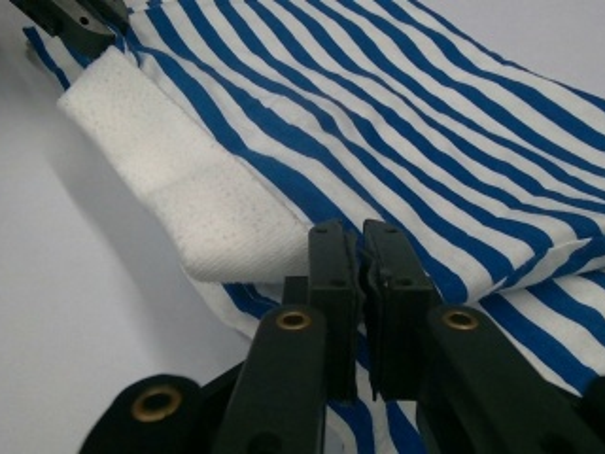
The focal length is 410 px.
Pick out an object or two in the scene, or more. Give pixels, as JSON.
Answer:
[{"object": "ribbed band", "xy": [193, 199]}]

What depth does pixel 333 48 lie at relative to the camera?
0.739 feet

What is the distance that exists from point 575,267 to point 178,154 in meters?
0.14

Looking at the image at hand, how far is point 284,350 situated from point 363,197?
0.317 ft

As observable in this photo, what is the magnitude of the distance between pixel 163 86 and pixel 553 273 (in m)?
0.17

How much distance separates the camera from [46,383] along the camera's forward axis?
0.419ft

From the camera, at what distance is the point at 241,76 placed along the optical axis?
19.7cm

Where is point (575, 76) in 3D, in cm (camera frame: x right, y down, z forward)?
(15.5, -8.5, 22.5)

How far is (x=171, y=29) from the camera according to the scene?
21.8 cm

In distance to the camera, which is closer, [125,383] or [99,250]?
[125,383]

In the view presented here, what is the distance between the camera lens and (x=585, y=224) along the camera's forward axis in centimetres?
13.0

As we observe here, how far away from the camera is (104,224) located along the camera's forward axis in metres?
0.16

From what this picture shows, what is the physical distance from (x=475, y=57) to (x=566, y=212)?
12.2 cm

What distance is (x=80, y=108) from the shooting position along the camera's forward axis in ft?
0.51

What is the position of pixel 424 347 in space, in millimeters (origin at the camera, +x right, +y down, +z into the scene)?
(21, 20, 69)

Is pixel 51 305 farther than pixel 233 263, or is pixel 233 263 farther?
pixel 51 305

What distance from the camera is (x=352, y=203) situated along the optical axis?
0.456 feet

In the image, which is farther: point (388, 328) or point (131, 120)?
point (131, 120)
